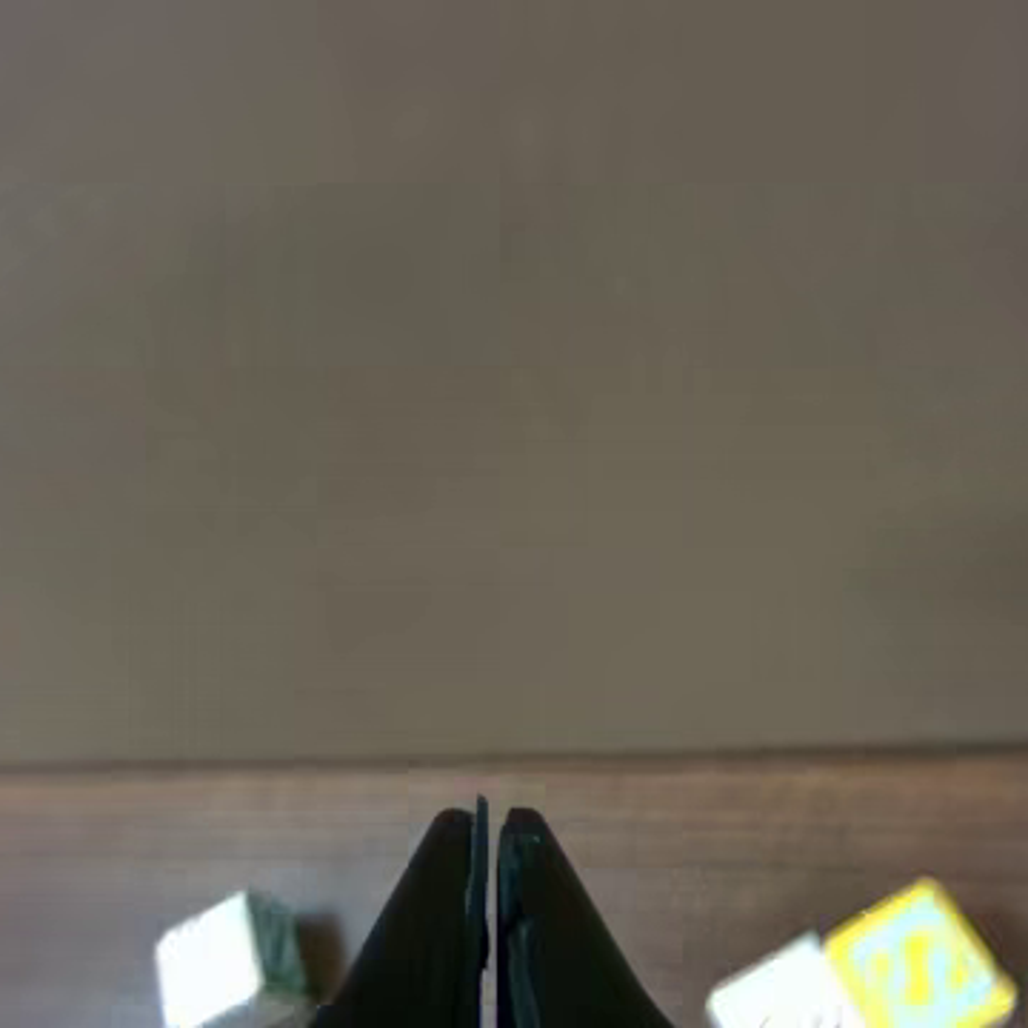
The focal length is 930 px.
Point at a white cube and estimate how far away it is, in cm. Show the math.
Location: (229, 960)
Endpoints: (158, 960), (298, 960)
Apparent size = 298 - 158 = 140 px
Physical size: about 4.1 cm
Depth = focal length * physical size / apparent size = 930 * 4.1 / 140 = 27.2 cm
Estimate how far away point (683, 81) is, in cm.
11.1
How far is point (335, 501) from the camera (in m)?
0.195
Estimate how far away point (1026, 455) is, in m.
0.160
